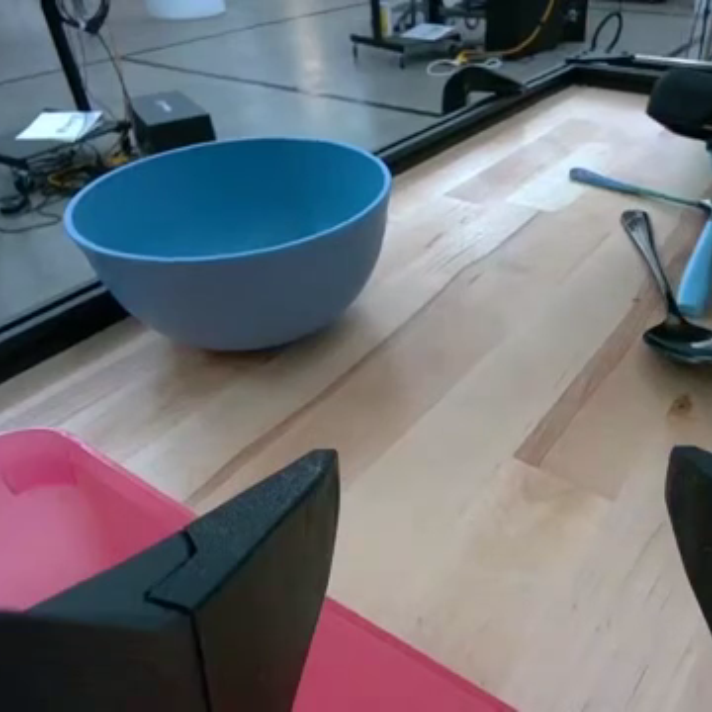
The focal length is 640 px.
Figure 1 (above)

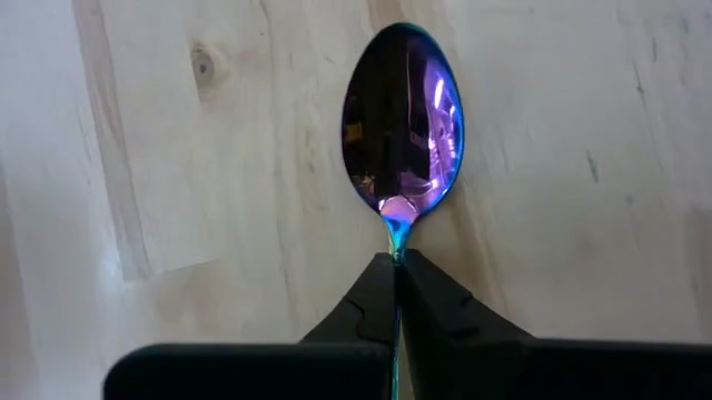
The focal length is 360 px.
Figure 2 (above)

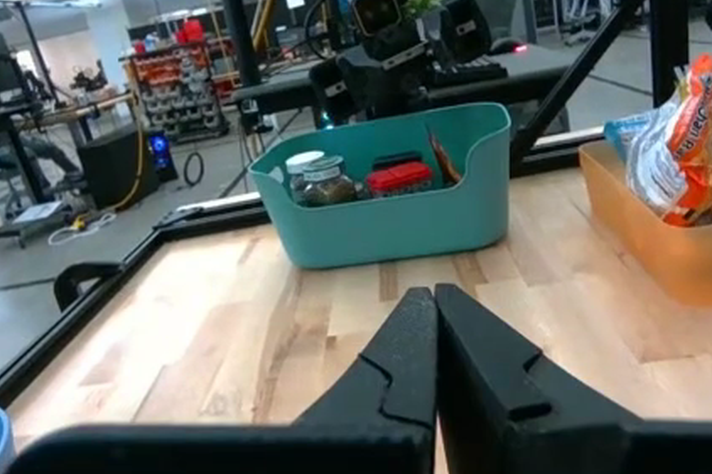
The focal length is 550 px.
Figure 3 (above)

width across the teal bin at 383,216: 25.0 cm.
